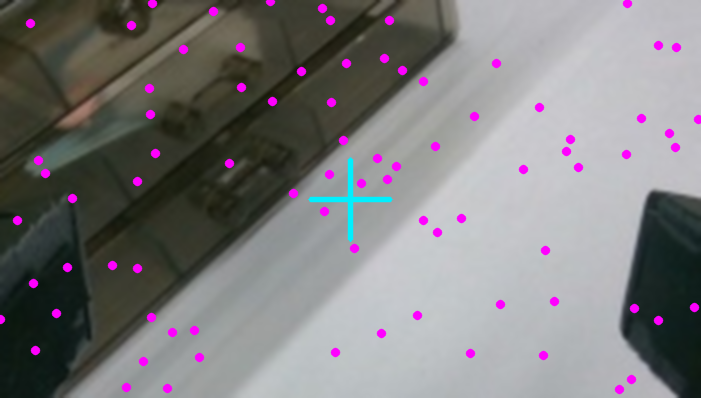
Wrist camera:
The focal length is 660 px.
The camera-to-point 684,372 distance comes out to 3.5 in.
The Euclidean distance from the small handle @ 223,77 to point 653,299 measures 5.7 in.
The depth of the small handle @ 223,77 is 8.0 in.
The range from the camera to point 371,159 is 9.6 in.
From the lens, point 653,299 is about 3.7 in away.
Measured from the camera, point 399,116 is 10.1 in away.
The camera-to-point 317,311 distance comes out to 7.8 in.
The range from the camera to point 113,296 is 7.8 in.
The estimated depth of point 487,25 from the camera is 11.4 in.
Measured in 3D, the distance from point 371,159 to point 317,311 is 2.7 in.
